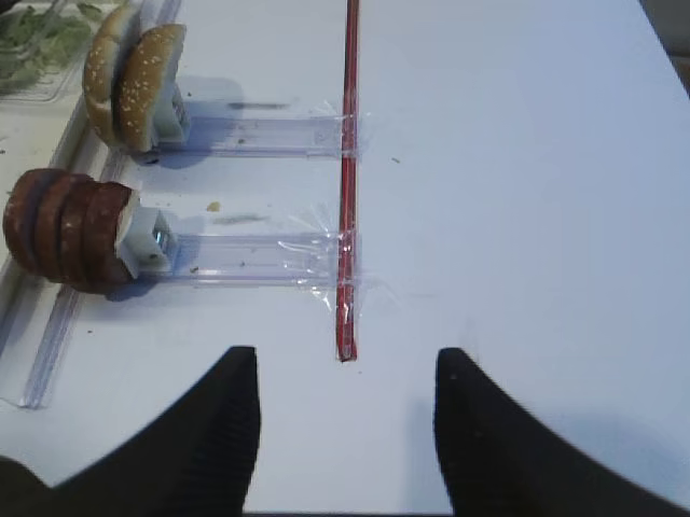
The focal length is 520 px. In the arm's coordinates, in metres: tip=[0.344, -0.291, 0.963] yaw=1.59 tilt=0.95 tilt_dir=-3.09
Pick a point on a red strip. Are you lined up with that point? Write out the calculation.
Red strip: at (348, 183)
Spot straight below the gripper: (358, 474)
Gap right in the image ~ -0.003 m
Gap up in the image ~ 0.188 m
Image right, in the arm's axes = (cos(yaw), sin(yaw)) = (cos(1.59), sin(1.59)) = (-0.019, 1.000)
Image up, in the arm's axes = (-sin(yaw), cos(yaw)) = (-1.000, -0.019)
Move = gap right * image right + gap up * image up = -0.003 * (-0.019, 1.000) + 0.188 * (-1.000, -0.019) = (-0.188, -0.007) m
Target = tip + move = (0.344, -0.291) + (-0.188, -0.007) = (0.156, -0.298) m
Distance to move = sqrt((-0.188)**2 + (-0.007)**2) = 0.188 m
Lined up (within 0.02 m)? 0.188 >= 0.02, so no
